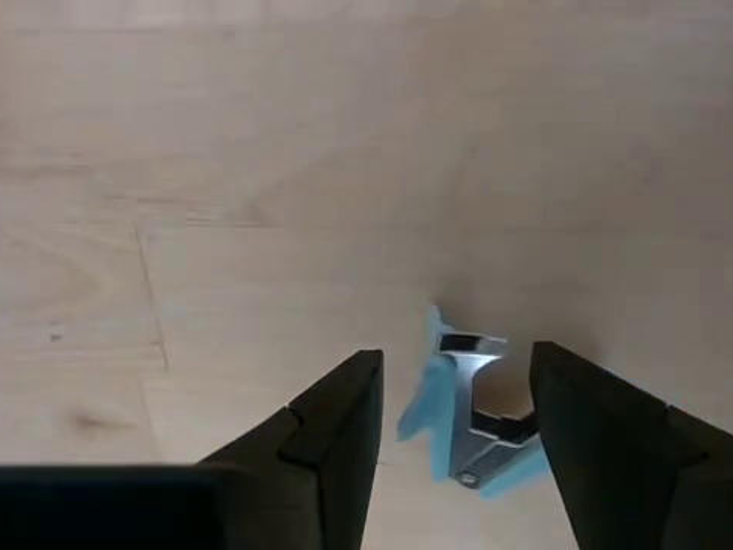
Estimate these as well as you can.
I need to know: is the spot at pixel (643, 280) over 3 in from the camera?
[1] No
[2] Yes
2
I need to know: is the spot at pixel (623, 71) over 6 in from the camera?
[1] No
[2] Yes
1
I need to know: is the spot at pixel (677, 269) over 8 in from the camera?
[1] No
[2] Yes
1
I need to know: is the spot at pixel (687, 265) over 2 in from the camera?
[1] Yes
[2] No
1
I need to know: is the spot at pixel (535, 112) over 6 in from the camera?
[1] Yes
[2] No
2
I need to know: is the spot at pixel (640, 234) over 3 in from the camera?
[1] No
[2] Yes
2
